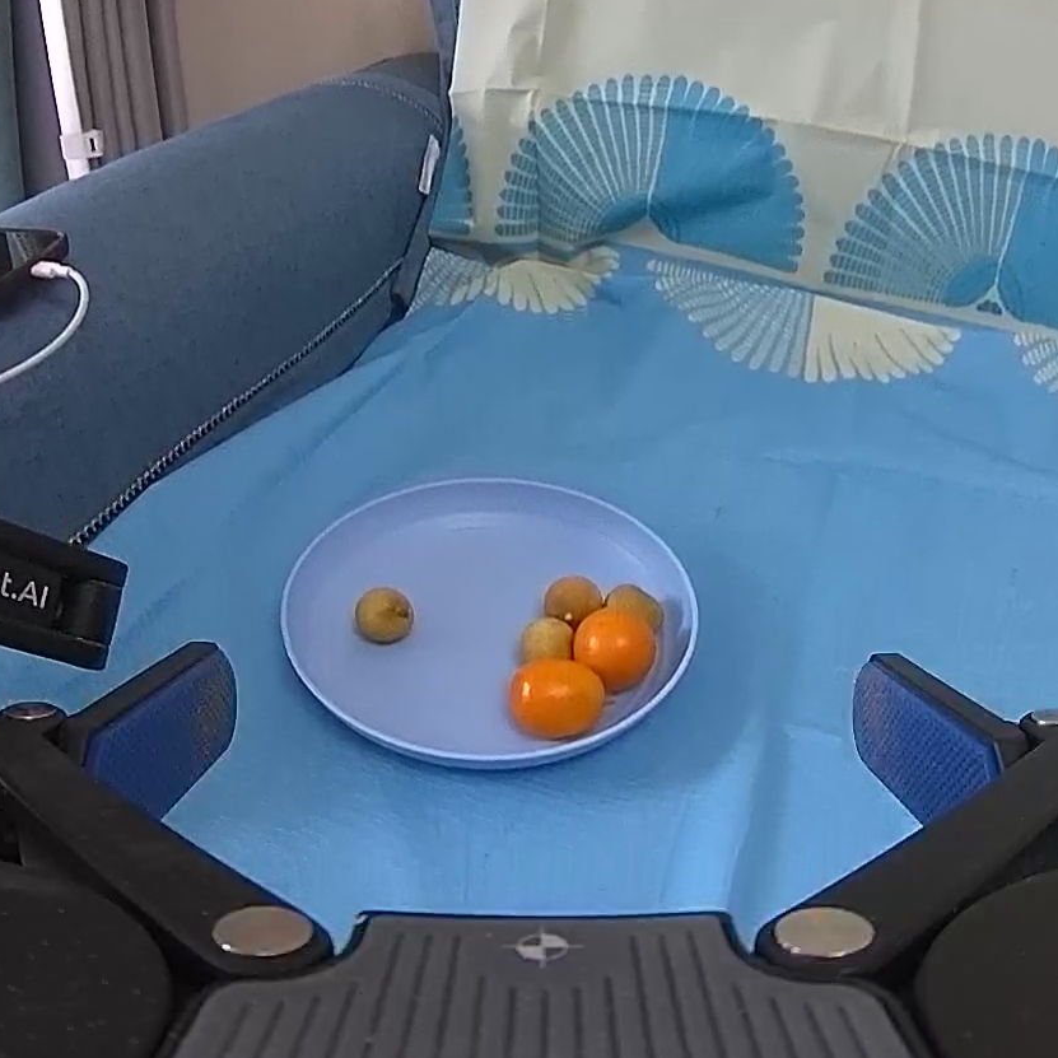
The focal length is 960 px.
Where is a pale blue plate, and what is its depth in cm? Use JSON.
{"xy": [475, 553], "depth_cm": 50.2}
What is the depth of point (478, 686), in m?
0.423
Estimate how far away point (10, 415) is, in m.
0.408
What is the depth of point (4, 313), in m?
0.426
